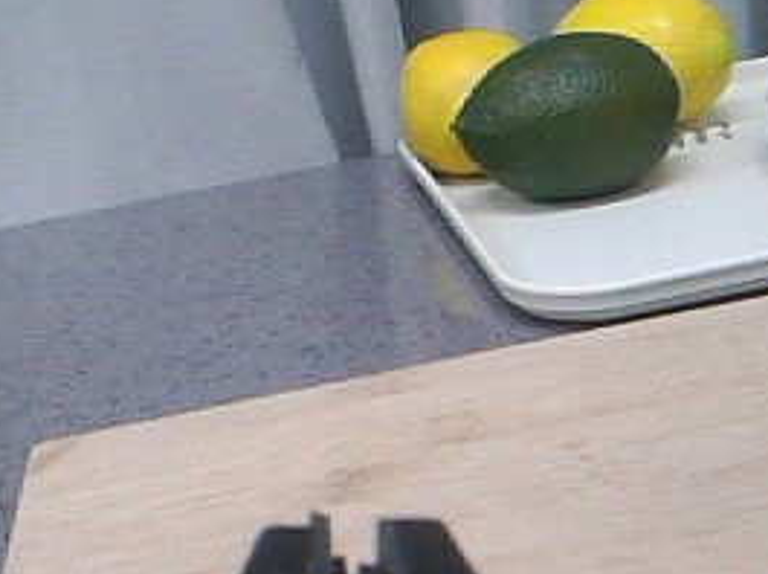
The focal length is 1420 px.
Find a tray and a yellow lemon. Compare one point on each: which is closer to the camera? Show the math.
Tray: pixel (737, 215), depth ≈ 50.9 cm
Yellow lemon: pixel (447, 65), depth ≈ 59.1 cm
Comparison: 50.9 < 59.1
Answer: tray
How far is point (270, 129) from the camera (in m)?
0.688
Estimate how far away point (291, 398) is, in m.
0.383
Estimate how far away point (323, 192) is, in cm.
64.3
